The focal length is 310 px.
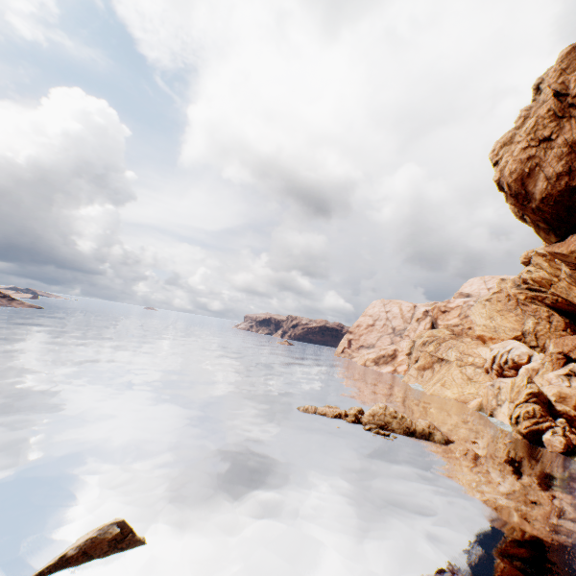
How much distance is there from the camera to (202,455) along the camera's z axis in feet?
72.8

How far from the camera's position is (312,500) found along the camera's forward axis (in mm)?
18718

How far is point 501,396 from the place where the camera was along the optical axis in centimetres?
5131

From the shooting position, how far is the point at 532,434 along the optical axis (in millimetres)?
38854

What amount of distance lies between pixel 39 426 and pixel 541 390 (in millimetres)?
59380

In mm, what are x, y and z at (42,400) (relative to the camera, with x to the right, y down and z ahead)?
(-22013, 10139, 27715)

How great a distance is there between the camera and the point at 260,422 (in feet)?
102

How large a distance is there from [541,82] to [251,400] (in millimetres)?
47454

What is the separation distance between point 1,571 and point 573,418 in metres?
55.9

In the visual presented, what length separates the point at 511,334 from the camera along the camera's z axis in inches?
2537

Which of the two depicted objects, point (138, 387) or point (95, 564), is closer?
point (95, 564)

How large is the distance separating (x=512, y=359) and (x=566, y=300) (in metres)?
13.8

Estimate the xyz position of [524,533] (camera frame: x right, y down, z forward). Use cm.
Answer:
(1438, 1492, 1876)

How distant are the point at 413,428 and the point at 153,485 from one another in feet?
90.2

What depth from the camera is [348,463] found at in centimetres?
2481

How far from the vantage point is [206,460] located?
70.9 feet

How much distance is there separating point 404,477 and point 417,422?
44.1ft

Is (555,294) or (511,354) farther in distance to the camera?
(511,354)

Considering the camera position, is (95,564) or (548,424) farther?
(548,424)

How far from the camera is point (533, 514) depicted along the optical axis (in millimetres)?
21306

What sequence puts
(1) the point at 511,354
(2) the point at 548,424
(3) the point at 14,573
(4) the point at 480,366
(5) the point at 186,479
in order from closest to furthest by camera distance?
(3) the point at 14,573 < (5) the point at 186,479 < (2) the point at 548,424 < (1) the point at 511,354 < (4) the point at 480,366

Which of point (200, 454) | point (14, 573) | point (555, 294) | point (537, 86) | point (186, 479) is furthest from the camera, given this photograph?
point (555, 294)

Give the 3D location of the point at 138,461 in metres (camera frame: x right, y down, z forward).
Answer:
(-9.65, 11.22, 19.99)
